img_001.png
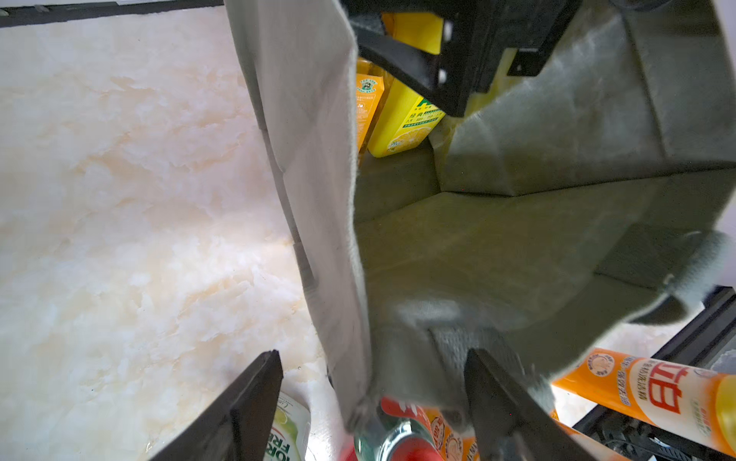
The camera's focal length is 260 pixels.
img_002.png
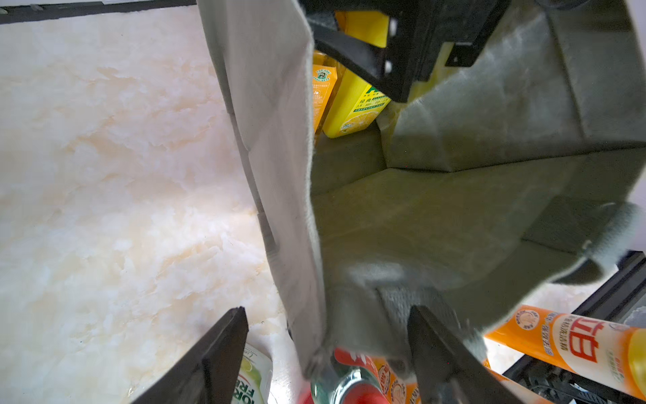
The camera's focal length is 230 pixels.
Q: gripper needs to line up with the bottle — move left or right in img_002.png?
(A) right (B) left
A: A
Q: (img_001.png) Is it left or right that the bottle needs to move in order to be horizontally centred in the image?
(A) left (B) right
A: A
